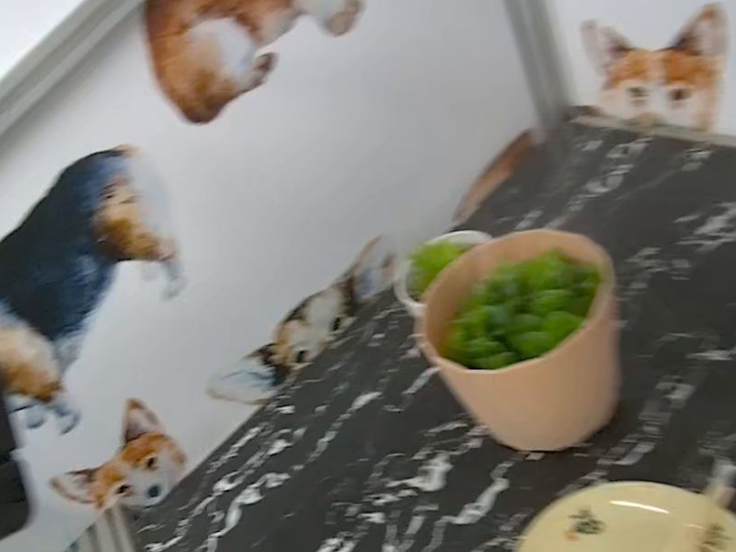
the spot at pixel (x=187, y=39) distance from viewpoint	60 cm
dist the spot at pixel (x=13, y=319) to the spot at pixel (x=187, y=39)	31 cm
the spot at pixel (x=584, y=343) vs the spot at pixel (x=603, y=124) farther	the spot at pixel (x=603, y=124)
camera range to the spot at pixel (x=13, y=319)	57 cm
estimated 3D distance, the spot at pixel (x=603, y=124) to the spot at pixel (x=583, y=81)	6 cm
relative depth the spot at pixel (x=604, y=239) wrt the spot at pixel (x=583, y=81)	-16 cm
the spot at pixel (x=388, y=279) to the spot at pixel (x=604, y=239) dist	26 cm
